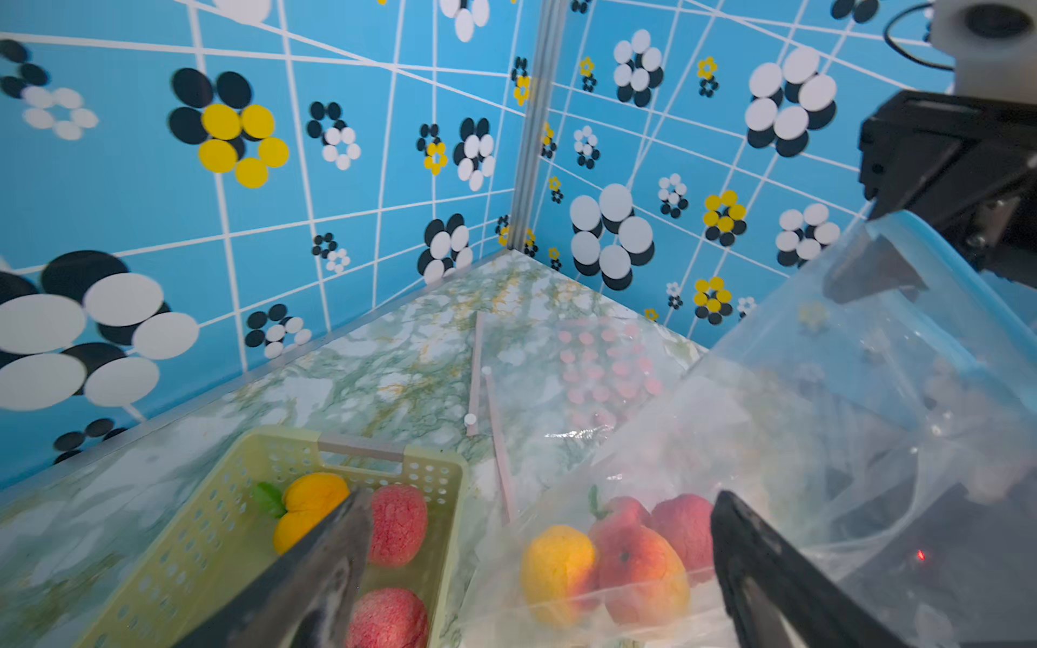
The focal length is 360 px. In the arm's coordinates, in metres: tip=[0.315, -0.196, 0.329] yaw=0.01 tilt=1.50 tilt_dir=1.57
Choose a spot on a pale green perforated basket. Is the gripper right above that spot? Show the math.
Pale green perforated basket: pixel (210, 552)
Where the gripper would land: below the picture
Gap right in the picture ~ -0.231 m
Gap up in the picture ~ 0.108 m
Picture right, in the arm's axes = (cos(yaw), sin(yaw)) = (cos(0.01), sin(0.01)) = (1.000, 0.010)
Picture up, in the arm's axes = (-sin(yaw), cos(yaw)) = (-0.010, 1.000)
Move = gap right * picture right + gap up * picture up = -0.231 * (1.000, 0.010) + 0.108 * (-0.010, 1.000) = (-0.232, 0.106) m
Target = tip + move = (0.315, -0.196) + (-0.232, 0.106) = (0.083, -0.090) m
Length of the move = sqrt((-0.232)**2 + 0.106**2) = 0.255 m
Lined up (within 0.02 m)? 0.255 >= 0.02, so no
